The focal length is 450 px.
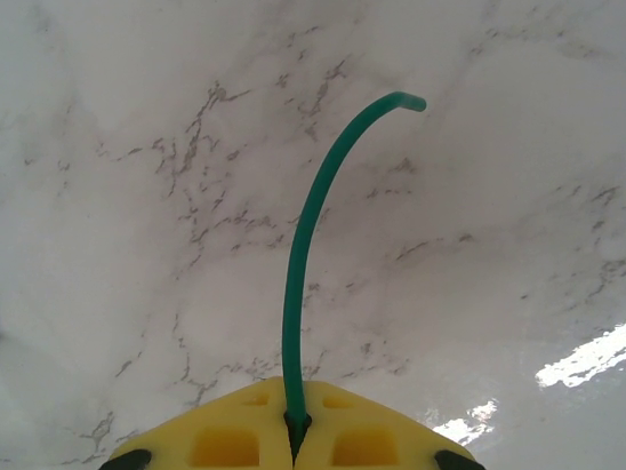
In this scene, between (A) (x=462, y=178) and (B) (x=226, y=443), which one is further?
(A) (x=462, y=178)

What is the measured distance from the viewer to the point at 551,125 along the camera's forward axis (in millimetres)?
107

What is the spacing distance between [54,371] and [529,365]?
15.0 cm

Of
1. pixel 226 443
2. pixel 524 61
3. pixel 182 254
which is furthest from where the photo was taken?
pixel 182 254

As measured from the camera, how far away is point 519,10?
0.10 meters

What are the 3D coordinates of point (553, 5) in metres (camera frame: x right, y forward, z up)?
(0.054, 0.103, 0.052)

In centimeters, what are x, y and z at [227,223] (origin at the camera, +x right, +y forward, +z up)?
(-2.5, 12.9, 0.3)

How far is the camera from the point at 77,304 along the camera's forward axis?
0.15 meters

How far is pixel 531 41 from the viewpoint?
4.13 inches

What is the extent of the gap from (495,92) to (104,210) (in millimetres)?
116

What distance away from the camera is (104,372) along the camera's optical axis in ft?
0.48

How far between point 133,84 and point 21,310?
0.09 metres

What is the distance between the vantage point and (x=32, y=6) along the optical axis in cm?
13.4

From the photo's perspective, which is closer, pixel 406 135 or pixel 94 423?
pixel 406 135

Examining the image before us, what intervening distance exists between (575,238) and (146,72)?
0.401 ft

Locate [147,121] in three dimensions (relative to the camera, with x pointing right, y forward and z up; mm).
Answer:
(-49, 131, 33)

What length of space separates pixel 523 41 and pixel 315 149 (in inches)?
2.16

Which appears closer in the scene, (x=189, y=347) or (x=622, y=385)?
(x=622, y=385)

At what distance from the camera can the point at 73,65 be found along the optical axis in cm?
13.4

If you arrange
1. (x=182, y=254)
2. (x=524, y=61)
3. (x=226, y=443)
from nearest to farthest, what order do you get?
(x=226, y=443) → (x=524, y=61) → (x=182, y=254)

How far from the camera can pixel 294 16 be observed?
0.382 ft

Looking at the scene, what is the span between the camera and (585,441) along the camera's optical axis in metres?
0.12

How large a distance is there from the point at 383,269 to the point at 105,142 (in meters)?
0.09
